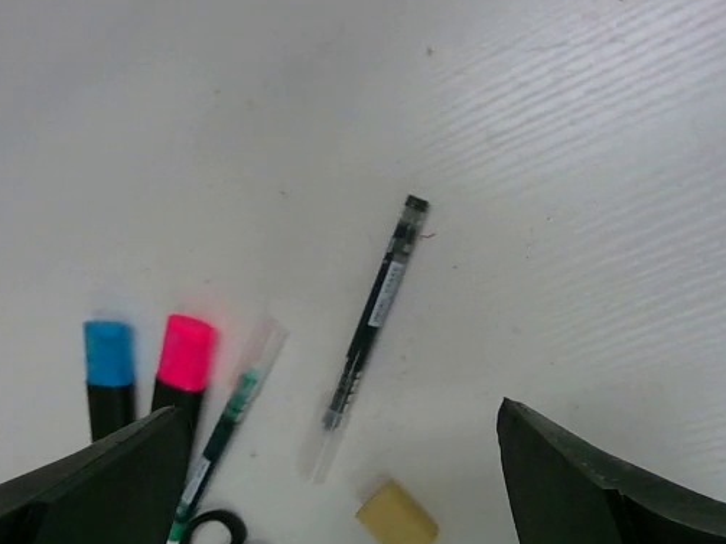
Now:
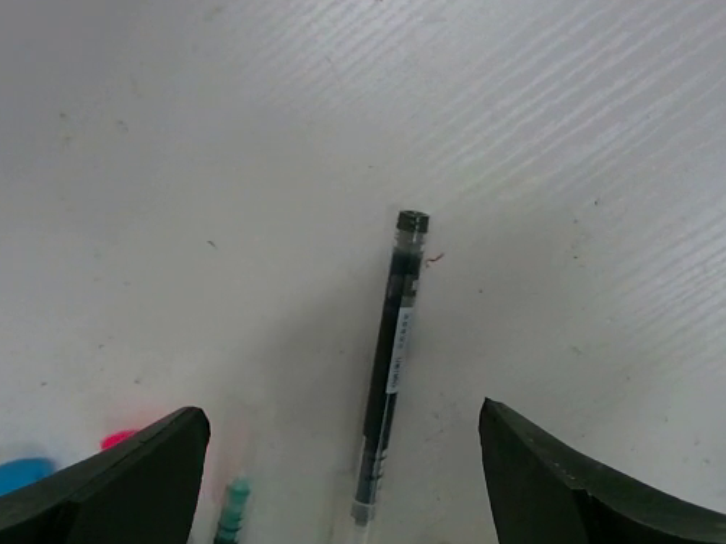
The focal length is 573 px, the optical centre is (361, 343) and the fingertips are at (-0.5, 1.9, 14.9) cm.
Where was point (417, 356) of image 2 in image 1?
[399, 306]
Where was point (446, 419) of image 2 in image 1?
[410, 363]
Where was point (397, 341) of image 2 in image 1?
[385, 286]
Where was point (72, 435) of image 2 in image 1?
[153, 311]
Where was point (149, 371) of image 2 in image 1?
[218, 276]
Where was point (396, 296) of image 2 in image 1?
[391, 252]
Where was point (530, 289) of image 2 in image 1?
[491, 274]
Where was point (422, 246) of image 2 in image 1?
[419, 222]
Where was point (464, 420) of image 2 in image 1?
[424, 369]
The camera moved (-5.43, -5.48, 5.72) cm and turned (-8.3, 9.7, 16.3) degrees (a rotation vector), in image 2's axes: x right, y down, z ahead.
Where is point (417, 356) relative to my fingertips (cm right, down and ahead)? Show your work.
Same point in image 1: (399, 306)
Lens distortion: small
Corrected for the turn = (399, 306) rotated by (8.3, -9.7, -16.3) degrees = (278, 226)
Disparity in x = 278 - 417 = -139 px
Pixels from centre = 278 - 361 = -83 px
Depth = (focal length * move right - pixels from centre * move ahead) / disparity = (573 * (-5.43) - (-83) * 5.72) / (-139) = (-3111.39 - (-474.76)) / (-139) = -2636.63 / (-139) = 19.0 cm
Right of the camera = (x - centre x) * depth / focal length = (417 - 361) * 19.0 / 573 = 1.9 cm
Down from the camera = (y - centre y) * depth / focal length = (356 - 343) * 19.0 / 573 = 0.4 cm
Offset = (right, down, depth) - fingertips = (1.9, 0.4, 19.0) - (-0.5, 1.9, 14.9) = (2.4, -1.5, 4.1) cm
Between the fingers? no
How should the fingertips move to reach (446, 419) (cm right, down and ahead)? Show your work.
Same point in image 1: (410, 363)
Lens distortion: small
Corrected for the turn = (410, 363) rotated by (8.3, -9.7, -16.3) degrees = (306, 280)
Disparity in x = 306 - 446 = -140 px
Pixels from centre = 306 - 361 = -55 px
Depth = (focal length * move right - pixels from centre * move ahead) / disparity = (573 * (-5.43) - (-55) * 5.72) / (-140) = (-3111.39 - (-314.6)) / (-140) = -2796.79 / (-140) = 20.0 cm
Right of the camera = (x - centre x) * depth / focal length = (446 - 361) * 20.0 / 573 = 3.0 cm
Down from the camera = (y - centre y) * depth / focal length = (419 - 343) * 20.0 / 573 = 2.7 cm
Offset = (right, down, depth) - fingertips = (3.0, 2.7, 20.0) - (-0.5, 1.9, 14.9) = (3.5, 0.8, 5.1) cm
Between the fingers? no
